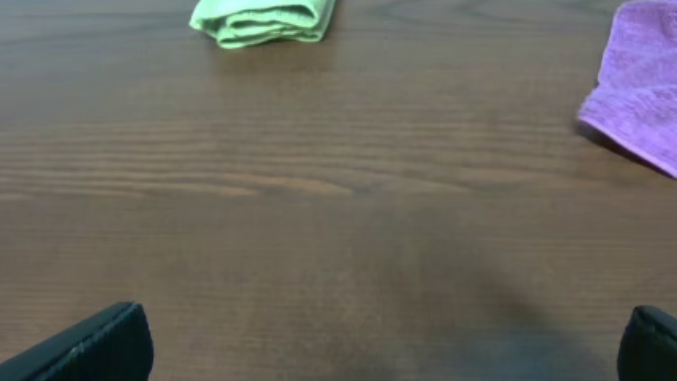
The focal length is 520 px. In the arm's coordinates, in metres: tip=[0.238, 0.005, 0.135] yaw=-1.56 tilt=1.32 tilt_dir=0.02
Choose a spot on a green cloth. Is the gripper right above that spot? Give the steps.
Green cloth: pixel (266, 3)
Spot straight below the gripper: below the picture
Offset right in the picture ≈ -0.105 m
Offset up in the picture ≈ 0.376 m
Picture right, in the arm's axes = (cos(yaw), sin(yaw)) = (cos(-1.56), sin(-1.56)) = (0.011, -1.000)
Picture up, in the arm's axes = (-sin(yaw), cos(yaw)) = (1.000, 0.011)
Move = offset right × picture right + offset up × picture up = -0.105 × (0.011, -1.000) + 0.376 × (1.000, 0.011) = (0.375, 0.109) m
New position = tip + move = (0.238, 0.005) + (0.375, 0.109) = (0.613, 0.114) m
Length of the move = √(0.375² + 0.109²) = 0.391 m
Lined up (within 0.02 m)? 0.391 ≥ 0.02, so no
